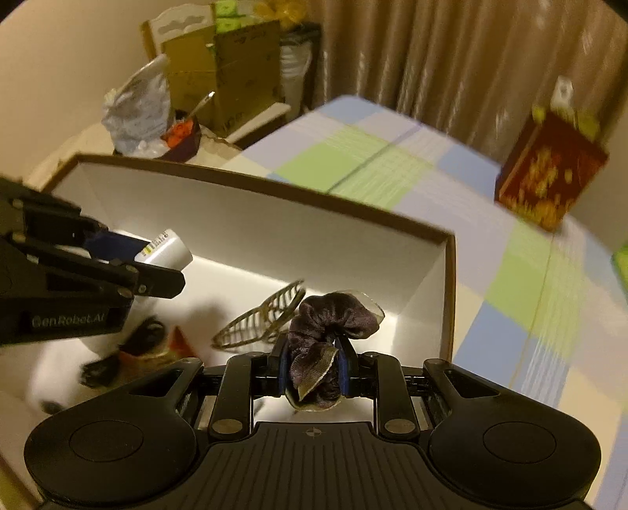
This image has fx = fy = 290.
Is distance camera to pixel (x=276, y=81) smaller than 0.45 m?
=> No
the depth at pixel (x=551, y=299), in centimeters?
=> 27.7
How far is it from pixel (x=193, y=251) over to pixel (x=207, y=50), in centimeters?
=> 86.8
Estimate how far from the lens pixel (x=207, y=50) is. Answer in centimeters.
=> 72.7
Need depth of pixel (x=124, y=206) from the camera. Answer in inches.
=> 10.1
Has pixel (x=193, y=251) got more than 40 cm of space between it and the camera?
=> No
